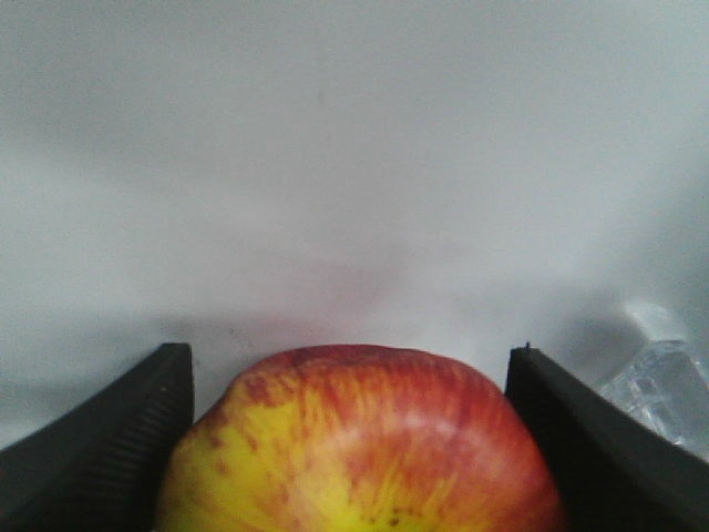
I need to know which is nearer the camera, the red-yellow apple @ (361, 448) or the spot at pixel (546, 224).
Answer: The red-yellow apple @ (361, 448) is the nearer one.
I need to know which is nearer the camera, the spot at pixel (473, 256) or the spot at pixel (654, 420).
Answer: The spot at pixel (473, 256) is the nearer one.
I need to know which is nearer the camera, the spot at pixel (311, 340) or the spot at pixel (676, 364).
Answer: The spot at pixel (311, 340) is the nearer one.
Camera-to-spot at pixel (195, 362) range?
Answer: I'd say 13.2 cm.
